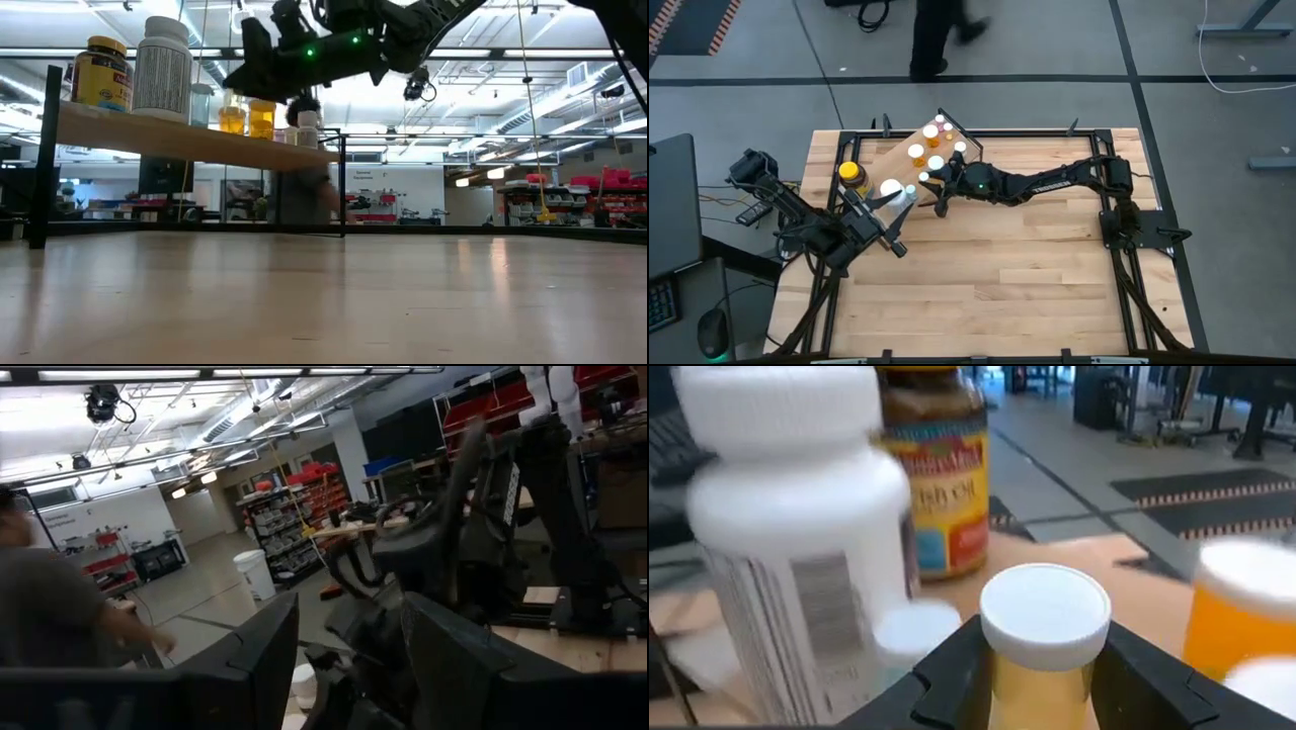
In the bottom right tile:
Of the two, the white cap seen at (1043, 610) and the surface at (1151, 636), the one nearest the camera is the white cap seen at (1043, 610).
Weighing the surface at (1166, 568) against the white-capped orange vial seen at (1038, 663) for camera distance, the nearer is the white-capped orange vial seen at (1038, 663).
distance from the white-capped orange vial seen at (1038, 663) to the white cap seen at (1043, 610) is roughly 10 millimetres
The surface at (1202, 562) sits 153 millimetres from the camera.
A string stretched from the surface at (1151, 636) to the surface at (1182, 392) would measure 4664 millimetres.
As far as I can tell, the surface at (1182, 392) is 4181 millimetres from the camera.
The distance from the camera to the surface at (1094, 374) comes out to 4537 millimetres.
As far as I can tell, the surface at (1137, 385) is 4541 millimetres from the camera.
